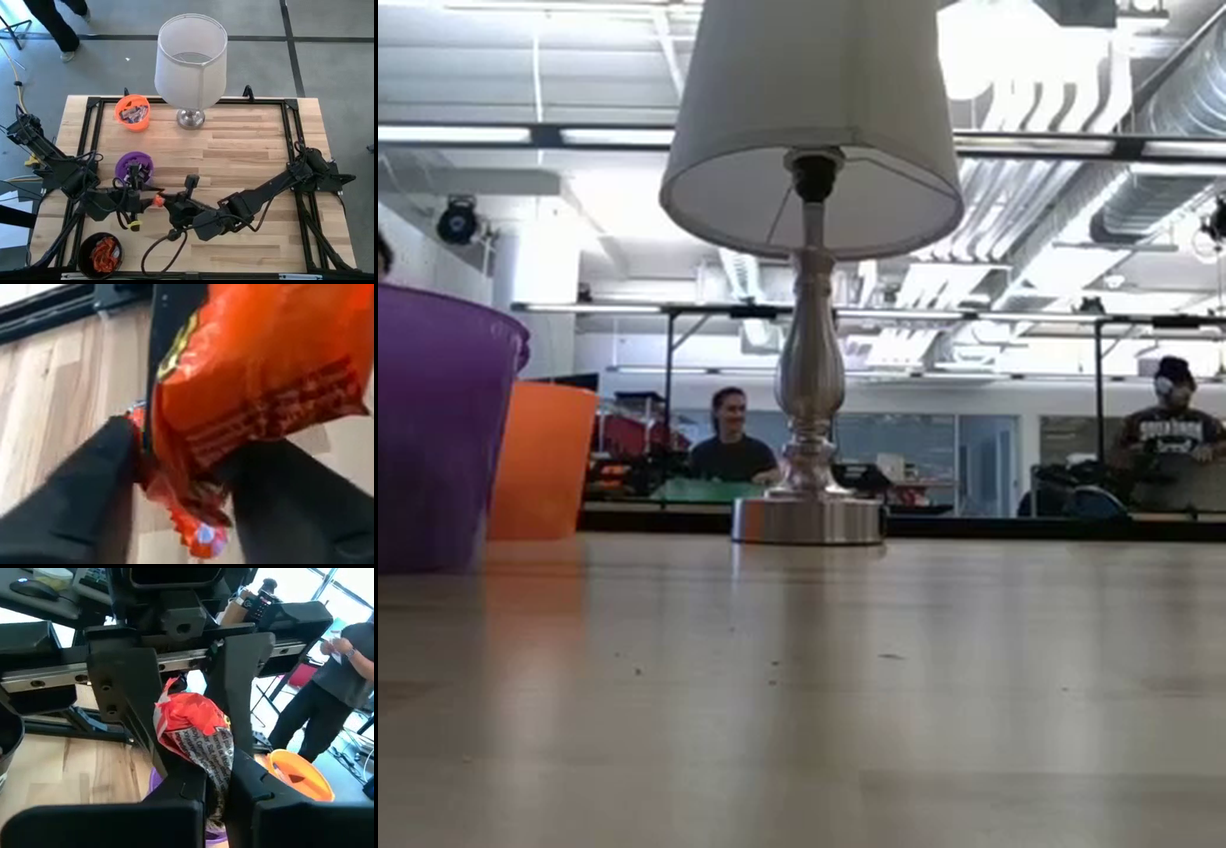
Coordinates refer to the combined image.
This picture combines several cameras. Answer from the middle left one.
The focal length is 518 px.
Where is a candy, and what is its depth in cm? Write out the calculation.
Position in the image: (276, 335)
Opposite edges: (189, 316), (363, 399)
Size in pixels = √((363 - 189)² + (399 - 316)²) = 193 px
True size ≈ 2.6 cm
Depth = focal length · true size / size in pixels = 518 · 2.6 / 193 = 7.0 cm
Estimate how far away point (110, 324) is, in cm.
70.1
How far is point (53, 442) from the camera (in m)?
0.582
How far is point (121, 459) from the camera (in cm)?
8.2
